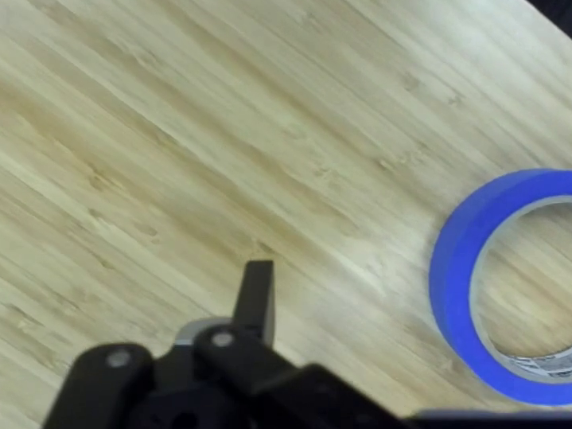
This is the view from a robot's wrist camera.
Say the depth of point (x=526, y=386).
24.8cm
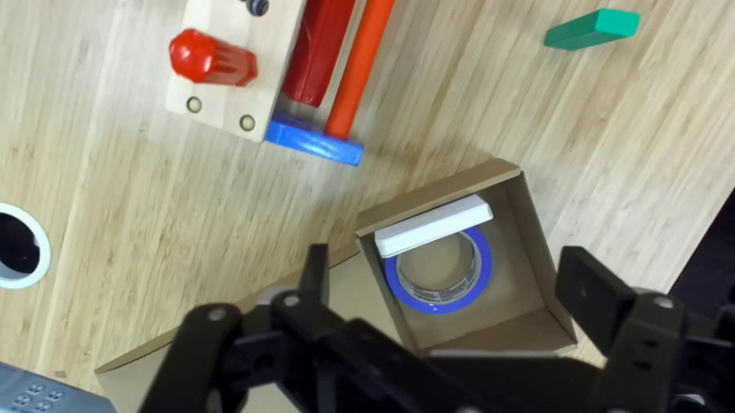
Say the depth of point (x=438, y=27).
38.5cm
